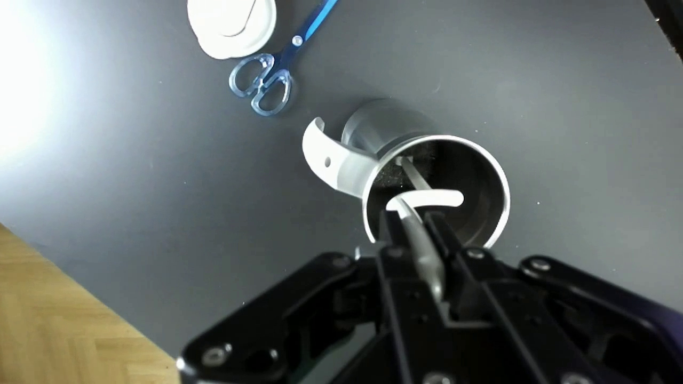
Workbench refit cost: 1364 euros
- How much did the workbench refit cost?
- 1364 euros.
- Find the depth of pixel x=50, y=324. In inches, please. Roughly is fine.
- 53 in.
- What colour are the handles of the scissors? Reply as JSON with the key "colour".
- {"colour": "blue"}
- which of pixel x=93, y=184 and pixel x=324, y=281 does the camera see from farther away
- Pixel x=93, y=184.
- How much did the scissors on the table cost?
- I can't tell the price of the scissors from this photo.
- What's the depth of the spot at x=422, y=245 in this frame (inches)? Roughly is fine.
- 6 in.
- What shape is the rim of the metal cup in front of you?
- Round, like a circle.
- Determine whether pixel x=110, y=247 is positioned at a distance of less than 40 in from the camera. Write 1 for yes and 0 for no.
- 1
